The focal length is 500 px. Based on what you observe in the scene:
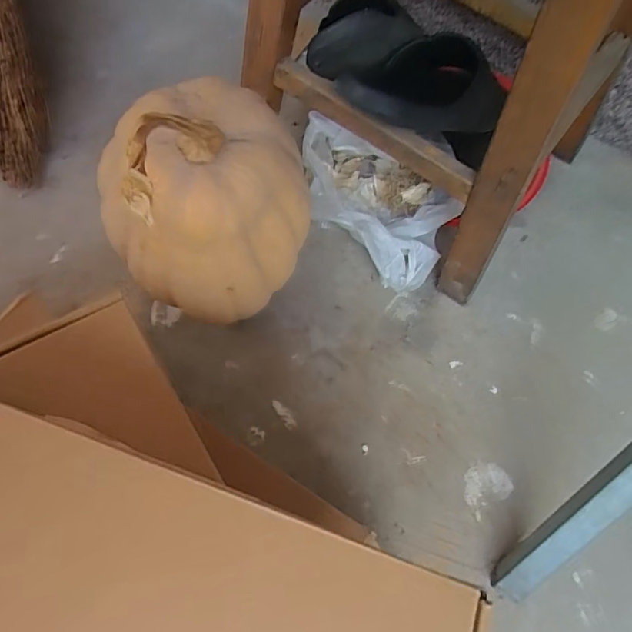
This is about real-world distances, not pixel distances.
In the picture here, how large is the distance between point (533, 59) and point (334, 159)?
279mm

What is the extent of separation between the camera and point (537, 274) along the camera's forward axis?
570mm

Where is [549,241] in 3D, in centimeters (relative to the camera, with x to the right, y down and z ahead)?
(27.6, -8.9, 58.7)

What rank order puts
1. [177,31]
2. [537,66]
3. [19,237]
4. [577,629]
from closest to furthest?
[537,66]
[577,629]
[19,237]
[177,31]

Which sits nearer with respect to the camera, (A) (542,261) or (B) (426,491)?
(B) (426,491)

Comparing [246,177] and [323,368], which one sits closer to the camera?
[246,177]

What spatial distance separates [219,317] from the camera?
1.517ft

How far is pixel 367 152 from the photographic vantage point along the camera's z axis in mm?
546

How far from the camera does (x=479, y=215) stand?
0.439 metres

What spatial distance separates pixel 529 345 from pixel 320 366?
22.9 centimetres

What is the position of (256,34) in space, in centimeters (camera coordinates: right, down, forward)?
(-5.4, -25.3, 44.7)

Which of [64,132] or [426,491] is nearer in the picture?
[426,491]

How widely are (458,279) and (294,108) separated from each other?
0.285 meters

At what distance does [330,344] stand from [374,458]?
125mm

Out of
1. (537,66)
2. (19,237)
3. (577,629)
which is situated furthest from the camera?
(19,237)

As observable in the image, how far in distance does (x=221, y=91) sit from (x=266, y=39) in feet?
0.482

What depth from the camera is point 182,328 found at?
20.94 inches

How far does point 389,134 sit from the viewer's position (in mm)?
437

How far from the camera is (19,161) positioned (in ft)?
1.875

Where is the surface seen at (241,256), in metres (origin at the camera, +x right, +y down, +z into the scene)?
(-0.060, -0.048, 0.398)

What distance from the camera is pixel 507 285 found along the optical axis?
0.564m

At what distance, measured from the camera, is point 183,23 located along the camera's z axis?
0.659 metres

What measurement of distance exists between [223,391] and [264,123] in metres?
0.270
